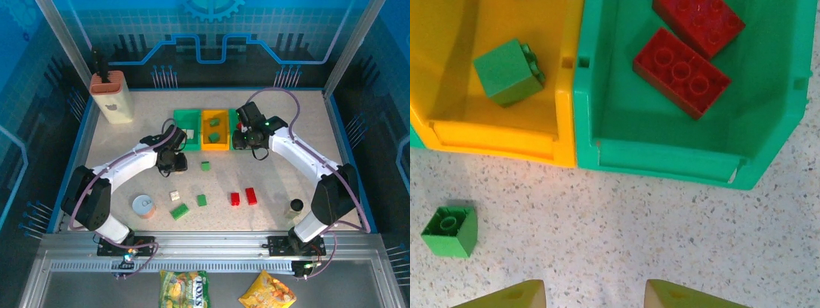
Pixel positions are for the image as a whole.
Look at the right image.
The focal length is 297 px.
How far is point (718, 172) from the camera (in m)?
0.19
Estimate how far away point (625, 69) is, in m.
0.24
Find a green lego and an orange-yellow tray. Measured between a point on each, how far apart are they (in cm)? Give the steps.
Green lego: at (506, 72), depth ≈ 21.6 cm
Orange-yellow tray: at (498, 137), depth ≈ 20.7 cm
Gap in the image plane ≈ 4.9 cm
Depth gap = 21.6 − 20.7 = 0.9 cm
Straight-line distance = √(gap in the image plane² + depth gap²) = √(4.9² + 0.9²) = 5.0 cm
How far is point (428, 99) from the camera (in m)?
0.21
